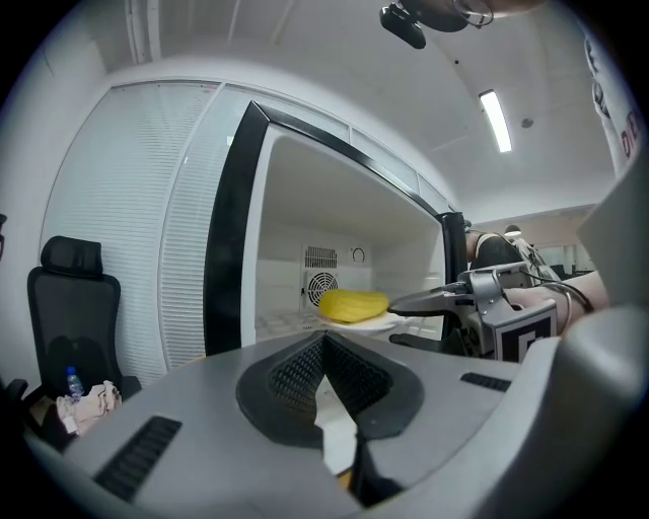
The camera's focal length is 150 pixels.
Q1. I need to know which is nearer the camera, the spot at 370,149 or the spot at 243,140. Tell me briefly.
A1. Going with the spot at 243,140.

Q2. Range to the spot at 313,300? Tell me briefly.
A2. About 0.320 metres from the camera.

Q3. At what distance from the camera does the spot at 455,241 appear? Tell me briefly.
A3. It's about 0.268 metres away.

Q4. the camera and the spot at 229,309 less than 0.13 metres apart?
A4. yes

